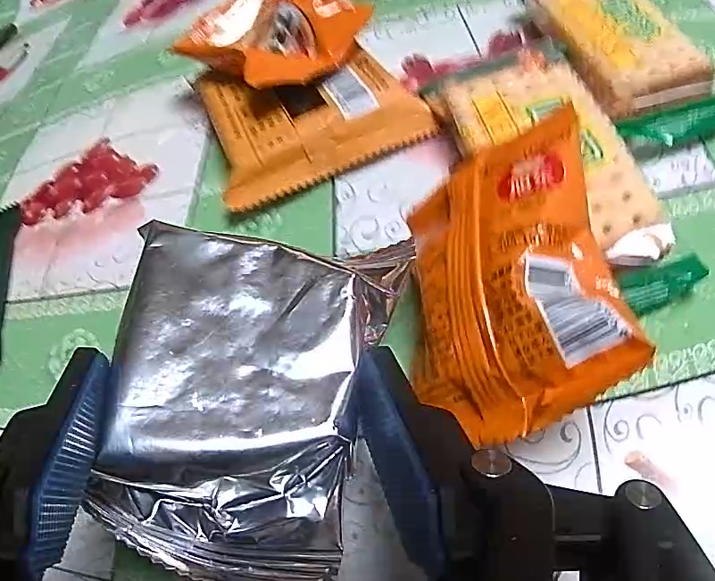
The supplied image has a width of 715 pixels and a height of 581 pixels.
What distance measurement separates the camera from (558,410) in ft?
0.353

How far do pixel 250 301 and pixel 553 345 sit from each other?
0.063m

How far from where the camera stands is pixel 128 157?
240 millimetres

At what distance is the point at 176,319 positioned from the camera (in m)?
0.107

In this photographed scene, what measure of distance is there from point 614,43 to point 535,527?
0.169 meters

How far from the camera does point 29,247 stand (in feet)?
0.724

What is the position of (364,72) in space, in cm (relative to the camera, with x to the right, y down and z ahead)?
(0.5, -8.2, 19.8)

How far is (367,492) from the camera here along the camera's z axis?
5.15 inches

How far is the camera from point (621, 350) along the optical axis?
103 mm

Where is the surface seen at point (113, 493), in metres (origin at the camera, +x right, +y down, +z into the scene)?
(-0.044, 0.041, 0.093)

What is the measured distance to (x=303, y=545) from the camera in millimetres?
94

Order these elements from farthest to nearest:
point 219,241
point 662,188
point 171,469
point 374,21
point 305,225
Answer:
point 374,21 → point 305,225 → point 662,188 → point 219,241 → point 171,469

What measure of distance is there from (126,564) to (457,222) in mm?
126

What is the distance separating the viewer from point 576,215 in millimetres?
119

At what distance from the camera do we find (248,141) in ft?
0.630

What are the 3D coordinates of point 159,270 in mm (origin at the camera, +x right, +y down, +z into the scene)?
(-43, -4, 115)

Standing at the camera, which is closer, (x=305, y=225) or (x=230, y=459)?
(x=230, y=459)

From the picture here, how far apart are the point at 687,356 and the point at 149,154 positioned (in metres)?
0.230

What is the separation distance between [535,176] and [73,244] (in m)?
0.186

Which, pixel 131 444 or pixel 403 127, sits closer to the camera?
pixel 131 444

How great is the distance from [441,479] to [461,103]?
132 mm

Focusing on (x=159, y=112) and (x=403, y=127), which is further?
(x=159, y=112)

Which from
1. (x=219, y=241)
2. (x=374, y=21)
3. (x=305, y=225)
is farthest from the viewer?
(x=374, y=21)
